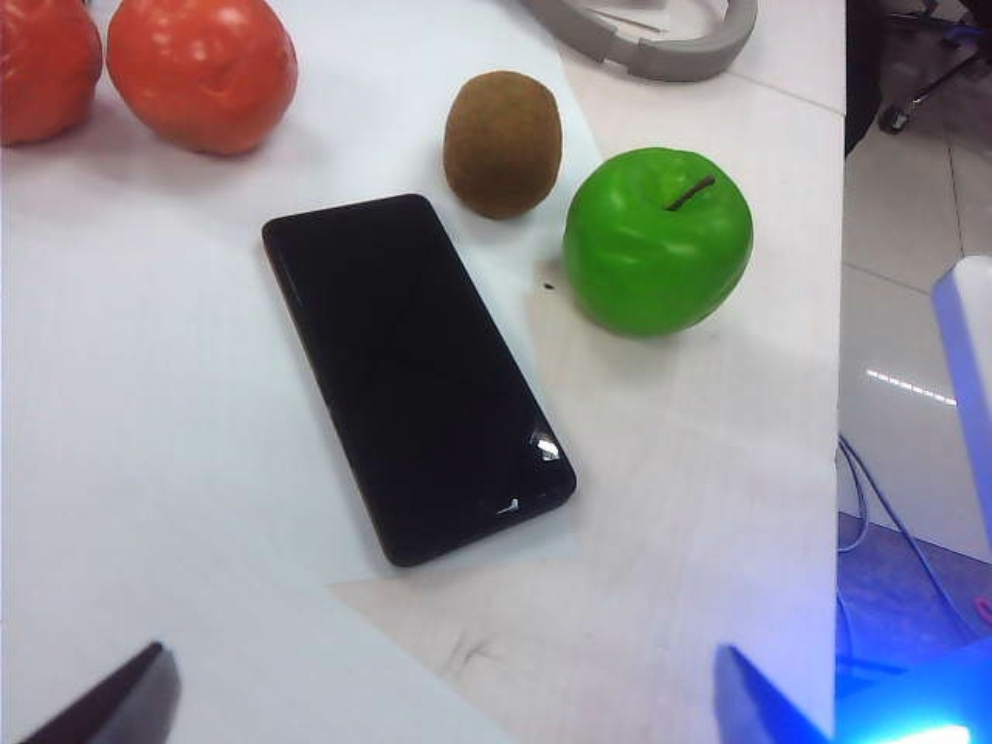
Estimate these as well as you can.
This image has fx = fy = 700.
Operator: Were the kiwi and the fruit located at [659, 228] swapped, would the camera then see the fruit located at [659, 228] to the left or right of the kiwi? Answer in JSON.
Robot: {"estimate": "left"}
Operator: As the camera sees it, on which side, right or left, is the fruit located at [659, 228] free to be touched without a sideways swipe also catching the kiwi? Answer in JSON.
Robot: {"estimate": "right"}
